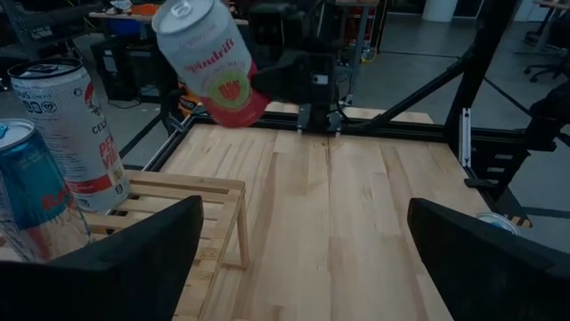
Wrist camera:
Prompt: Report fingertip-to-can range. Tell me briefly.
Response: Estimated at 18.4 centimeters.

